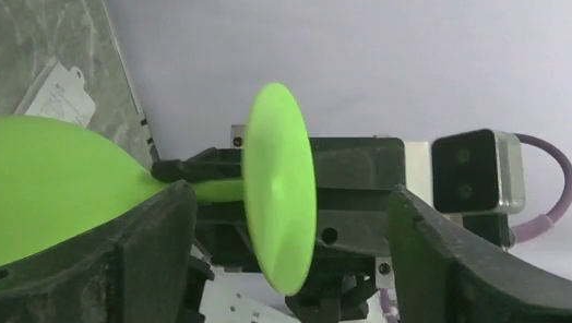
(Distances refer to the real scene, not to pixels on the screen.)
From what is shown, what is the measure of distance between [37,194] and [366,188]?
13.8cm

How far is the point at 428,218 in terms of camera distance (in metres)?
0.109

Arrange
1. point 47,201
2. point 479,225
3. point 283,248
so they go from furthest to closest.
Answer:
point 479,225 → point 47,201 → point 283,248

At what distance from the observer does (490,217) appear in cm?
23.3

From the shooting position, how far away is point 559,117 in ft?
1.926

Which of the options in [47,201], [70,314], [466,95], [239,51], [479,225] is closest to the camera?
[70,314]

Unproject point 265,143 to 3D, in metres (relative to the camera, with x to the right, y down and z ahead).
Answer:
(-0.006, -0.006, 0.155)

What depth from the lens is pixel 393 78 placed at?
2.029ft

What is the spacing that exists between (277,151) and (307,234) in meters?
0.037

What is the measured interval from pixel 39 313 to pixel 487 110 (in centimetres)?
62.3

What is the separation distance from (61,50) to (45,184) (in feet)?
1.370

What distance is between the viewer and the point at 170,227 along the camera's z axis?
4.92 inches

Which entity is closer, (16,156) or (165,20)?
(16,156)

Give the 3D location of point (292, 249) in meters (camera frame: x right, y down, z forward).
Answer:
(0.002, 0.030, 0.164)

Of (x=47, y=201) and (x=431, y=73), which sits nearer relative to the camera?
(x=47, y=201)

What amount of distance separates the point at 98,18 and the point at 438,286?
620mm

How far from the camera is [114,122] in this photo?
61.5 cm

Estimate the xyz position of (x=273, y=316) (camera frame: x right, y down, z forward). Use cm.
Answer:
(-1.2, 15.8, 49.0)

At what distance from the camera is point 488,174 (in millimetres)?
230

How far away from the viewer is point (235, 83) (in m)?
0.675

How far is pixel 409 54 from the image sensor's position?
602mm

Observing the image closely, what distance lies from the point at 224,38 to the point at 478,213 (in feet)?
1.637
